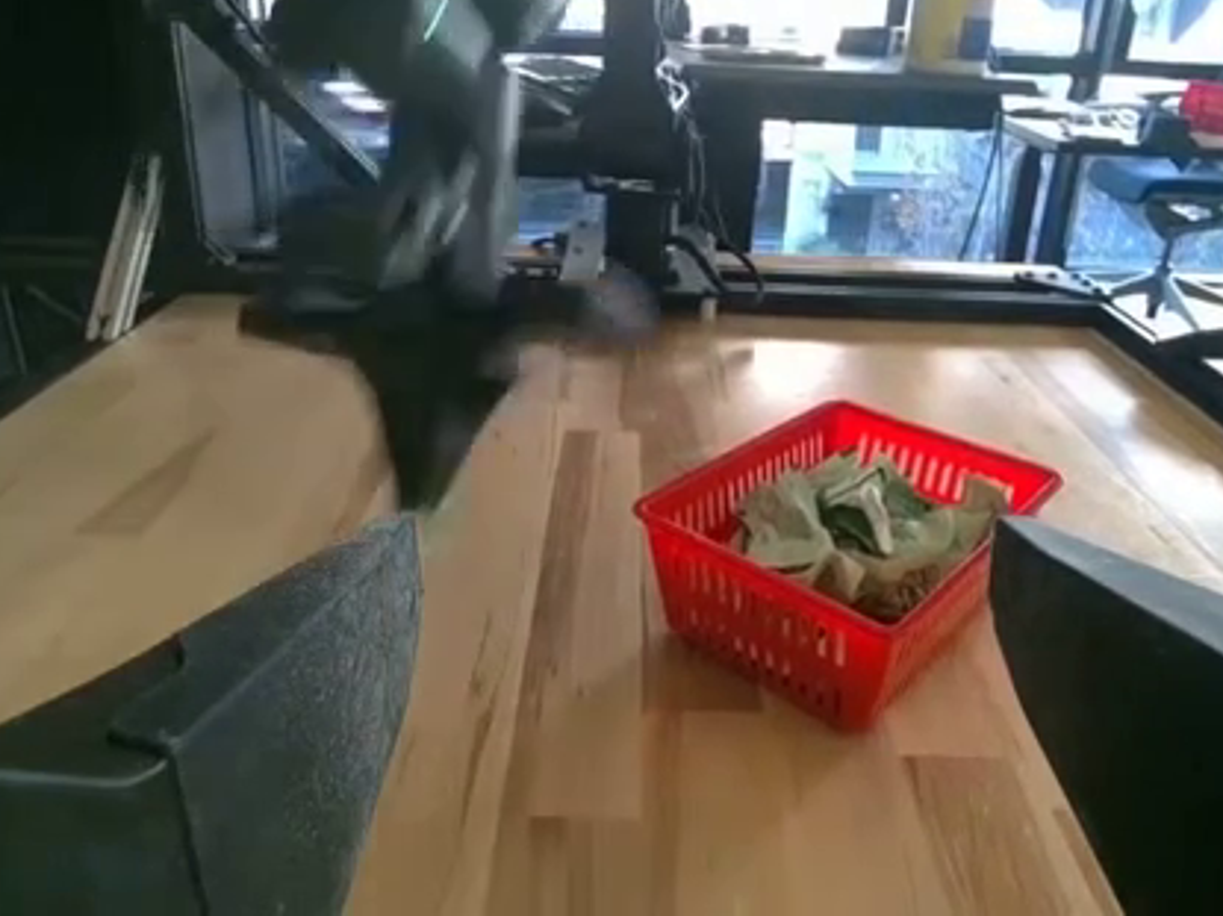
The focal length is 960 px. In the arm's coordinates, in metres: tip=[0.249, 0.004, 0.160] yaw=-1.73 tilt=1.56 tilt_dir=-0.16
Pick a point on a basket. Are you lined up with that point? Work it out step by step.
Basket: at (838, 661)
Spot straight below the gripper: below the image
Error right in the image ≈ 0.062 m
Error up in the image ≈ 0.168 m
Image right, in the arm's axes = (cos(yaw), sin(yaw)) = (cos(-1.73), sin(-1.73)) = (-0.159, -0.987)
Image up, in the arm's axes = (-sin(yaw), cos(yaw)) = (0.987, -0.159)
Move = error right * image right + error up * image up = 0.062 * (-0.159, -0.987) + 0.168 * (0.987, -0.159) = (0.156, -0.088) m
Target = tip + move = (0.249, 0.004) + (0.156, -0.088) = (0.405, -0.084) m
Length of the move = sqrt(0.156^2 + (-0.088)^2) = 0.179 m
Lined up (within 0.02 m)? 0.179 >= 0.02, so no
